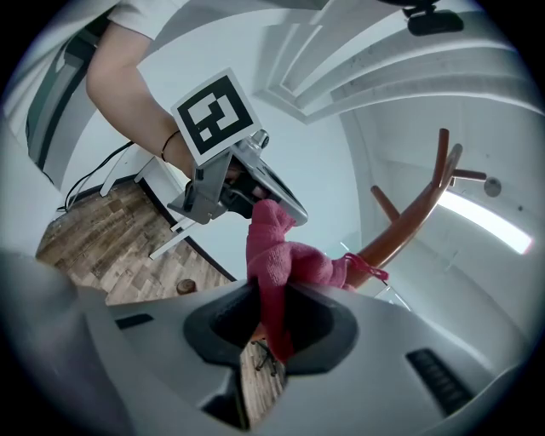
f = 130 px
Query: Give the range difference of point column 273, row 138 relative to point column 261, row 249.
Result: 106.0 cm
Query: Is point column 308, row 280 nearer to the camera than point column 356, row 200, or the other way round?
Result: Point column 308, row 280
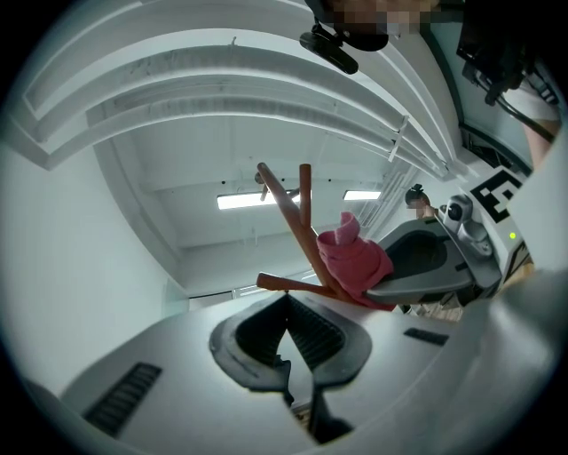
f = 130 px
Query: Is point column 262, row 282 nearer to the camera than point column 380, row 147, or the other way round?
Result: Point column 262, row 282
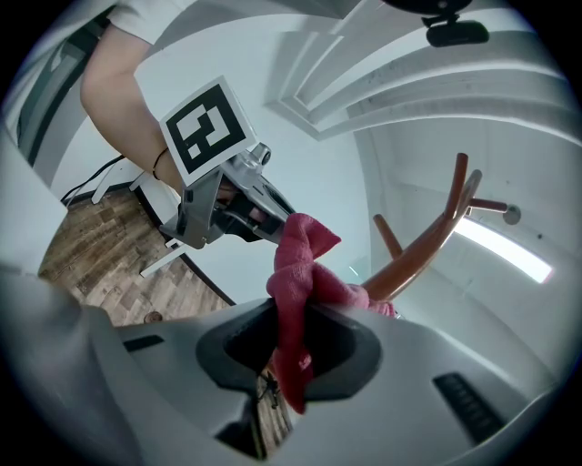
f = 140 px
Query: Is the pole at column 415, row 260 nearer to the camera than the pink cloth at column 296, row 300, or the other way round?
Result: The pink cloth
